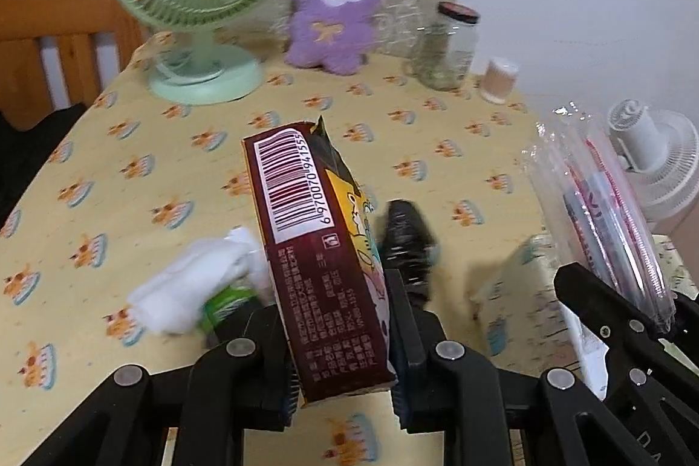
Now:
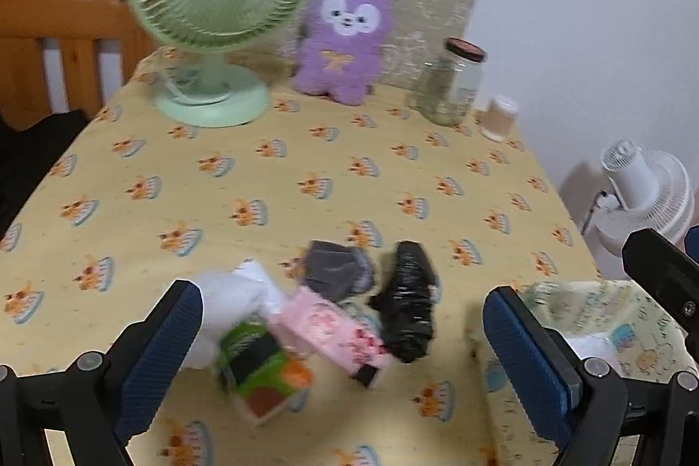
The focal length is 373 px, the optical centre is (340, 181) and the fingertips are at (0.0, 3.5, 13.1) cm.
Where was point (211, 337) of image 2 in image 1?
[192, 302]
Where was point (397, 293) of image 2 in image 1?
[391, 254]
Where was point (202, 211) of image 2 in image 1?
[194, 184]
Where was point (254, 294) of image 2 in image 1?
[237, 258]
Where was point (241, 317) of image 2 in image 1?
[224, 281]
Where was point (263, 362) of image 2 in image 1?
[249, 326]
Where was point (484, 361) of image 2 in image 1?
[486, 323]
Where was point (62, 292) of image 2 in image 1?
[58, 271]
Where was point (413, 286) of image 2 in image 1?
[406, 246]
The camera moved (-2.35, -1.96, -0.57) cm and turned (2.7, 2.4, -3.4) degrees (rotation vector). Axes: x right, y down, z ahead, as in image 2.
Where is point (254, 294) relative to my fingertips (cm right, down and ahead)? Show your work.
Match in image 1: (237, 258)
Lens distortion: small
With the camera's turn undone = (237, 258) rotated by (-2.7, -2.4, 3.4) degrees = (214, 271)
Disparity in x = 214 − 254 = -40 px
Pixels from centre = 214 − 340 = -126 px
Depth = (focal length × move right − pixels from centre × move ahead) ÷ disparity = (373 × (-2.35) − (-126) × (-0.57)) ÷ (-40) = (-876.55 − 71.82) ÷ (-40) = -948.37 ÷ (-40) = 23.7 cm
Right of the camera ≈ -5.7 cm
Down from the camera ≈ 7.5 cm
From the fingertips = (right, down, depth) − fingertips = (-5.7, 7.5, 23.7) − (0.0, 3.5, 13.1) = (-5.7, 4.0, 10.6) cm
Between the fingers? no
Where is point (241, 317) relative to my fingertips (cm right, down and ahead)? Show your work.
Match in image 1: (224, 281)
Lens distortion: small
With the camera's turn undone = (224, 281) rotated by (-2.7, -2.4, 3.4) degrees = (198, 294)
Disparity in x = 198 − 241 = -43 px
Pixels from centre = 198 − 340 = -142 px
Depth = (focal length × move right − pixels from centre × move ahead) ÷ disparity = (373 × (-2.35) − (-142) × (-0.57)) ÷ (-43) = (-876.55 − 80.94) ÷ (-43) = -957.49 ÷ (-43) = 22.3 cm
Right of the camera ≈ -6.4 cm
Down from the camera ≈ 8.7 cm
From the fingertips = (right, down, depth) − fingertips = (-6.4, 8.7, 22.3) − (0.0, 3.5, 13.1) = (-6.4, 5.2, 9.2) cm
Between the fingers? no
